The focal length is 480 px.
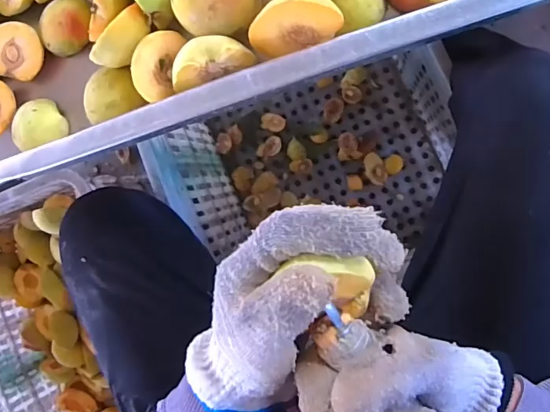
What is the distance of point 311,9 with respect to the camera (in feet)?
1.037

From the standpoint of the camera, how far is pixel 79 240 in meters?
0.420

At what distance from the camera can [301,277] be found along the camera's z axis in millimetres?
205

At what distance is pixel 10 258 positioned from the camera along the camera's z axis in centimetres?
75.4

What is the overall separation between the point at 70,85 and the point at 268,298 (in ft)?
1.103

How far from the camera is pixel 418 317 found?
0.389 meters

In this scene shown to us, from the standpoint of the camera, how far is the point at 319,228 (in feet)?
0.750

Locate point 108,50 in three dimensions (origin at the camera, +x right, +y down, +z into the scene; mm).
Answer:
(-135, -121, 357)

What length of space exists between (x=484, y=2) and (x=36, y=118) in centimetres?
39.5

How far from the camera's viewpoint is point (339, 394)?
22.7cm

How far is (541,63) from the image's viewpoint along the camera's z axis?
1.005 ft

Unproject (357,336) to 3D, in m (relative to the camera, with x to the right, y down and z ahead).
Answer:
(0.042, 0.069, 0.242)

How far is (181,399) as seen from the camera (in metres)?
0.289

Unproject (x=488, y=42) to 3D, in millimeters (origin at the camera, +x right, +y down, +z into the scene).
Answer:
(198, -144, 393)
